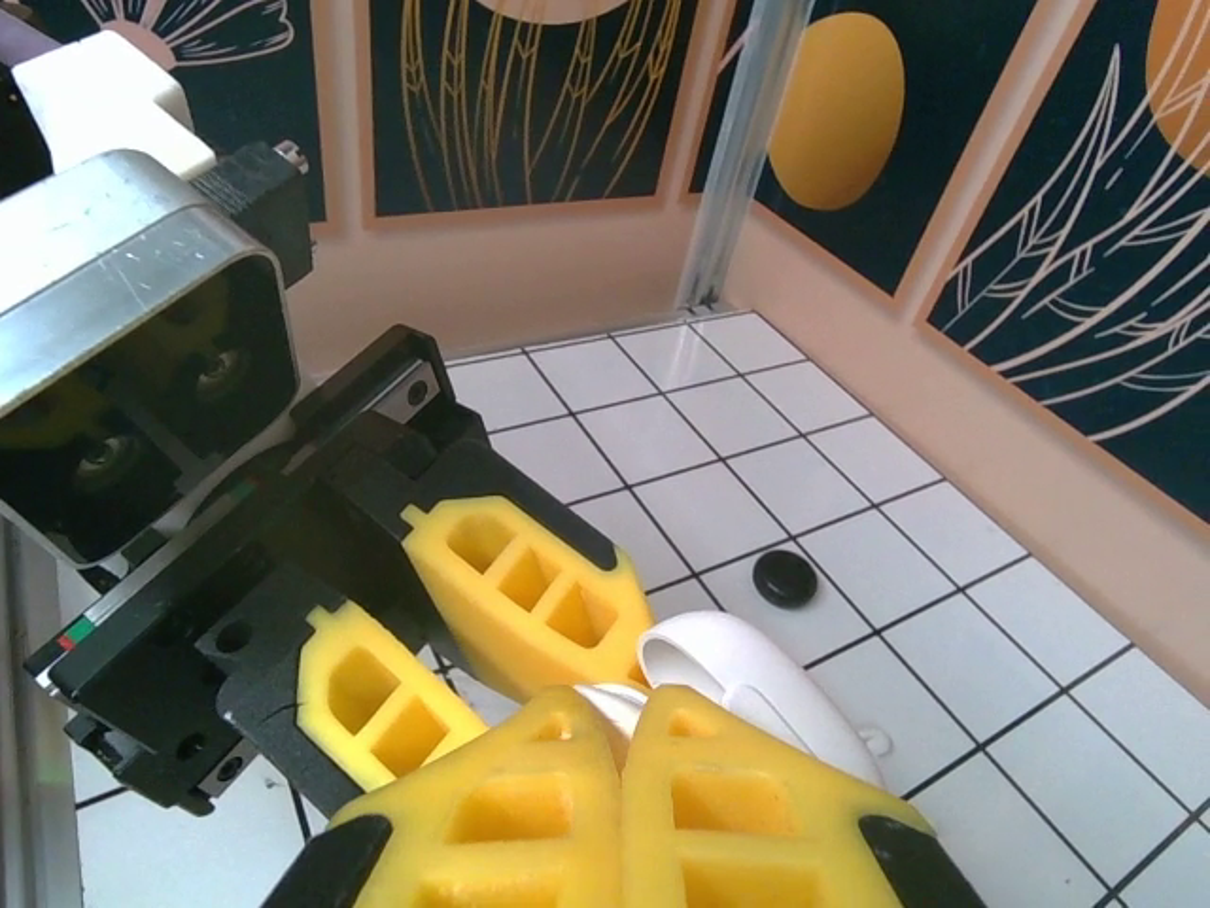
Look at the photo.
If both were identical tools, which would look larger to this wrist camera, the puck or the lid? The lid.
Advising a photographer using on-camera flash on two matching objects: which risks being underexposed, the lid or the puck? The puck.
